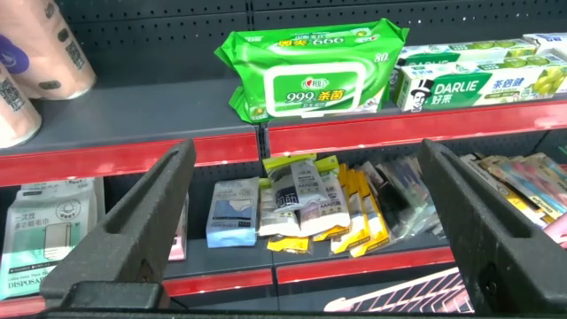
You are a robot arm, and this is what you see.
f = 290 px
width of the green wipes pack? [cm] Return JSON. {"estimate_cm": 10.8}
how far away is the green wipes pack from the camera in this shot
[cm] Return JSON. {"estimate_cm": 32.6}
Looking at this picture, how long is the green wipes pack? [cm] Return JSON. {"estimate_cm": 18.1}
